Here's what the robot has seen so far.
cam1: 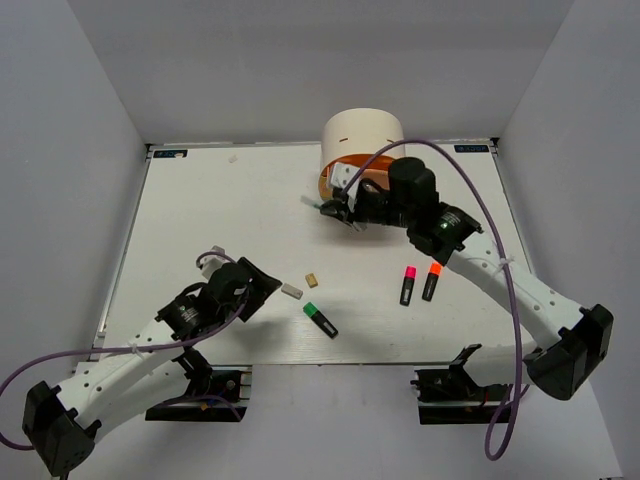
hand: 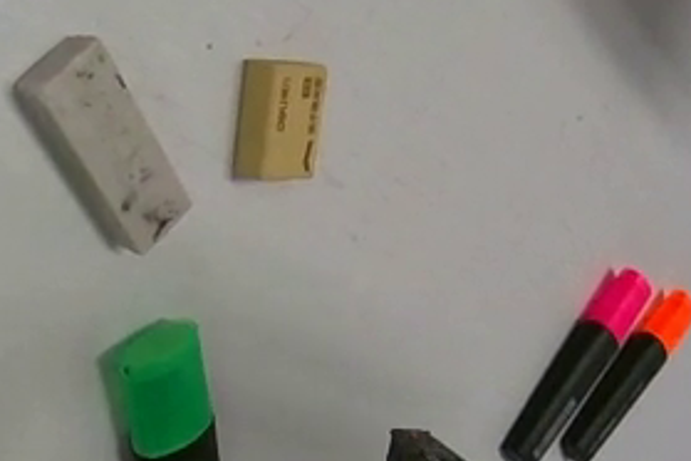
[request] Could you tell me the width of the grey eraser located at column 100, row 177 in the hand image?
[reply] About 0.9 inches.
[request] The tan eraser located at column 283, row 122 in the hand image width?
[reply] About 0.9 inches.
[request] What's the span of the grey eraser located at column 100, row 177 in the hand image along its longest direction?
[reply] About 2.2 inches.
